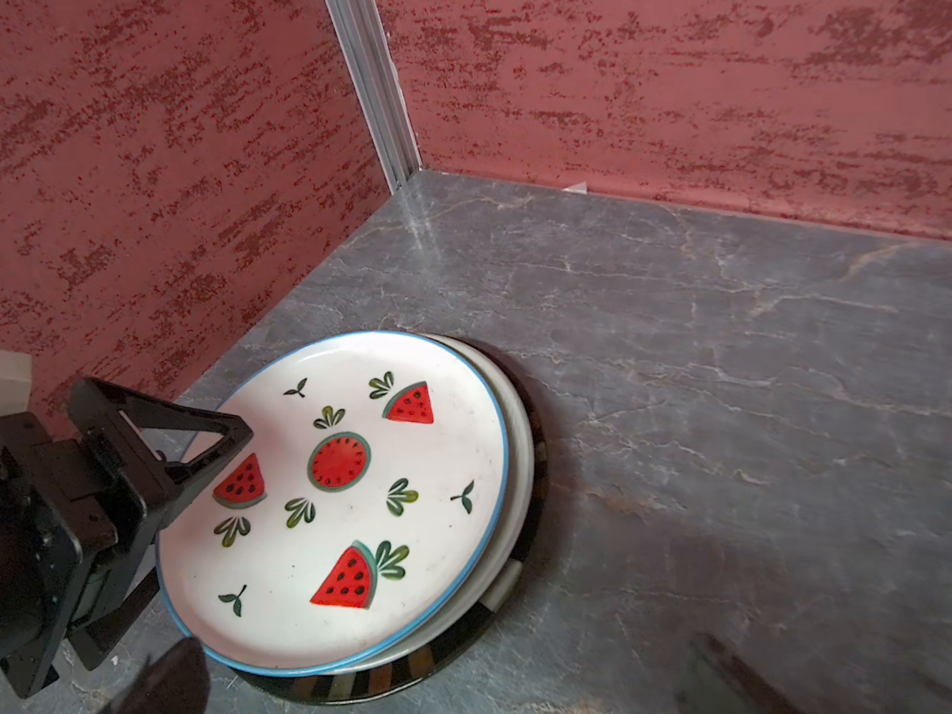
> To get the cream plate seen at [522, 487] over to the watermelon plate seen at [366, 517], would it have to go right or left in the image?
Left.
> To line up with the dark plate seen at [396, 677], does the gripper go right or left?
Left.
> To place the watermelon plate seen at [366, 517] at the dark plate seen at [396, 677], would a person move it down or up in the picture?
Down.
> As seen in the frame, should the cream plate seen at [522, 487] be carried up or down to reach the dark plate seen at [396, 677]?
Down.
